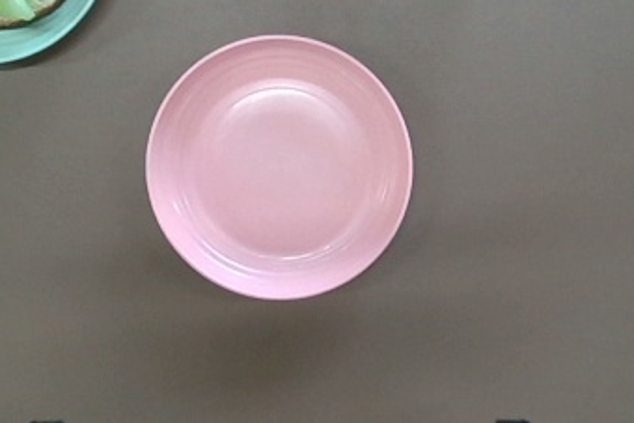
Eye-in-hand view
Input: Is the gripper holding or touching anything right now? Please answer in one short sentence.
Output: No, the gripper doesn't appear to be holding or touching anything.
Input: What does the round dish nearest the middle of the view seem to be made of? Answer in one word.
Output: Plastic
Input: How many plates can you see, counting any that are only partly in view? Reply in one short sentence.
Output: There are two plates in view.
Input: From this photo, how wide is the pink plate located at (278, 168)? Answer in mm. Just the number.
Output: 198
